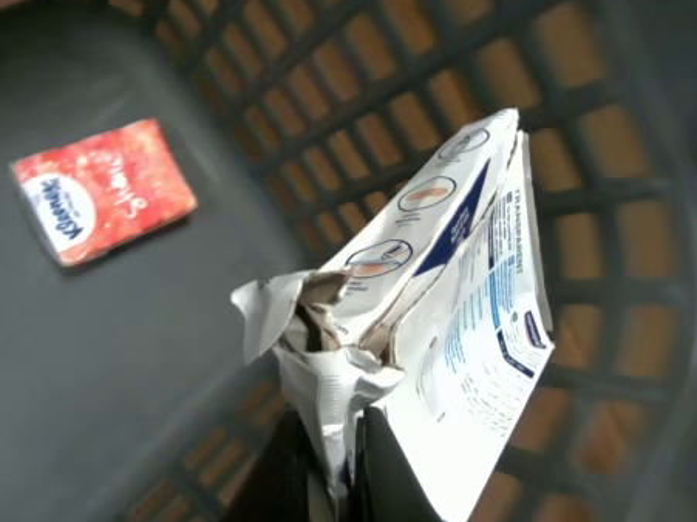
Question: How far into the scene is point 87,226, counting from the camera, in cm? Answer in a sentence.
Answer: Point 87,226 sits 24.1 centimeters from the camera.

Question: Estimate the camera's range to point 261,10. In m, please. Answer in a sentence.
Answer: The camera sees point 261,10 at a depth of 0.216 meters.

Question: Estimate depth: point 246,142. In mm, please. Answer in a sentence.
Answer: Seen from the camera, point 246,142 lies at a depth of 277 millimeters.

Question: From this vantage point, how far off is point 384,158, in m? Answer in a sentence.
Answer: Point 384,158 lies at roughly 0.220 meters from the camera.

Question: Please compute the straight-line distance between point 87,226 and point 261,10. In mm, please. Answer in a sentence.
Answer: Going straight from point 87,226 to point 261,10 covers 132 millimeters.

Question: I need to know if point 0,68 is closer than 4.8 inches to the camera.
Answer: nope

